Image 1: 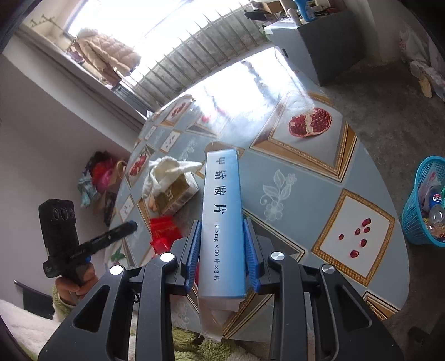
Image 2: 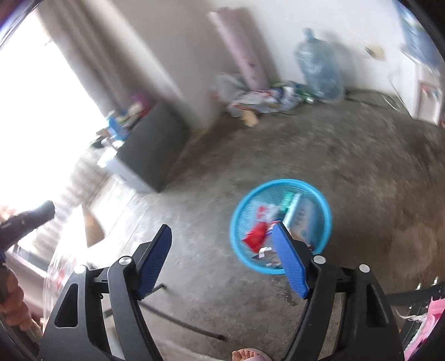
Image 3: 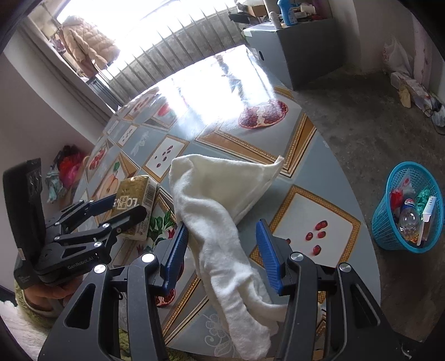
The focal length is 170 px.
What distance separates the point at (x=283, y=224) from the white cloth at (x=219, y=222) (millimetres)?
47 mm
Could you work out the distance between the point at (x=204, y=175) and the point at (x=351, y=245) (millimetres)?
124 mm
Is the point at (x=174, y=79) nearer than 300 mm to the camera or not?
No
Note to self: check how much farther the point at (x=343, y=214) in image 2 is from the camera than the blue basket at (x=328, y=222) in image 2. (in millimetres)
158 mm
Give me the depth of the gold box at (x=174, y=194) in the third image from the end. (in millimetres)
246 mm
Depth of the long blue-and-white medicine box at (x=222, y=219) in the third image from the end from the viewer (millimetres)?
118 mm
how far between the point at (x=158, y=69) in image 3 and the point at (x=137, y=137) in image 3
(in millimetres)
2234 mm
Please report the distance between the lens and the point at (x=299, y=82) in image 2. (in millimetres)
1060 mm
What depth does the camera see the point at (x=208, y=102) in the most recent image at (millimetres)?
254 mm
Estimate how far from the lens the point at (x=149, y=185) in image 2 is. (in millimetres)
1043 mm
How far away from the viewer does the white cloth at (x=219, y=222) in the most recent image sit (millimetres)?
115 mm
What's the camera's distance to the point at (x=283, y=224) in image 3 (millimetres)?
119 mm
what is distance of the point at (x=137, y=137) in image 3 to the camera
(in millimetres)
317 mm
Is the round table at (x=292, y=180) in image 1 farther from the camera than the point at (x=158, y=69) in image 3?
No
